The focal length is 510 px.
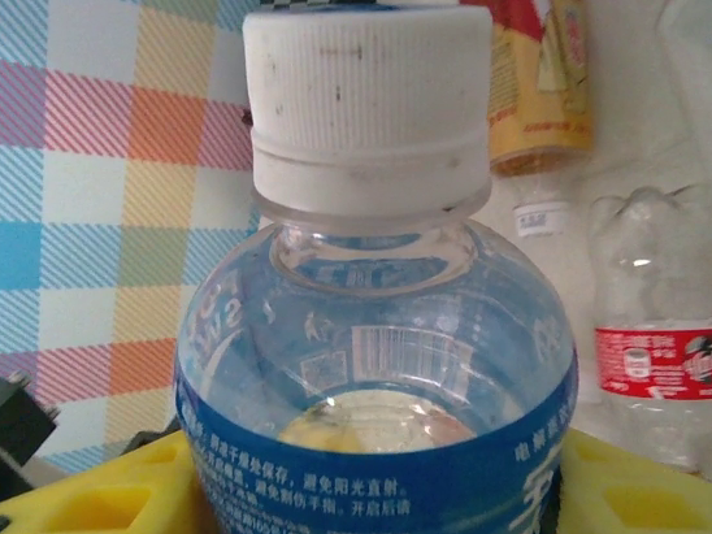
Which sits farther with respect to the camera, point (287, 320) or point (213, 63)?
point (213, 63)

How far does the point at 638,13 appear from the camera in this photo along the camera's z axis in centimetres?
28.7

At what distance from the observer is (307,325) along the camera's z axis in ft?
0.226

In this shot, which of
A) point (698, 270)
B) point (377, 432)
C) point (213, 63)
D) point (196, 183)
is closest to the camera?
point (377, 432)

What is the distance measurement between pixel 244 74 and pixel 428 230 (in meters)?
0.661

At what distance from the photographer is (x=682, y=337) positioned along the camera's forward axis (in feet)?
0.724

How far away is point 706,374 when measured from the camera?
219 millimetres

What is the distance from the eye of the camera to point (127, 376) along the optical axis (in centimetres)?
74.1

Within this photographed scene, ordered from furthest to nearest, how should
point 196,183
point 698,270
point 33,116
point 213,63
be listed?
point 196,183 > point 213,63 > point 33,116 > point 698,270

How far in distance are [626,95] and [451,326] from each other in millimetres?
289

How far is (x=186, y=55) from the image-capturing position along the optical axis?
2.028 ft

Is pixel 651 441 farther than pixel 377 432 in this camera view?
Yes

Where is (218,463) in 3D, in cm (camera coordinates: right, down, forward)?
(-1.7, 2.5, 6.4)

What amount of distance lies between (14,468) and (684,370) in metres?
0.246

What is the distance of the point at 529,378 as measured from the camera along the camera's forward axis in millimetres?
66

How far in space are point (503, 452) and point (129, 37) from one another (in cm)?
65.1

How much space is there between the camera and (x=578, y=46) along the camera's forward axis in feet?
0.941

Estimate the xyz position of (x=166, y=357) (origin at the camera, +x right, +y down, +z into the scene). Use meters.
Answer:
(-0.282, 0.136, 0.767)

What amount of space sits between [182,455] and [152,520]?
16mm

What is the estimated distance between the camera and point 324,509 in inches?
2.33

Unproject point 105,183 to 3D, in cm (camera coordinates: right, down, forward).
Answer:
(-30.5, -10.1, 62.6)

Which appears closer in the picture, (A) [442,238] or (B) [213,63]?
(A) [442,238]

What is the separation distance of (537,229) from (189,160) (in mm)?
509
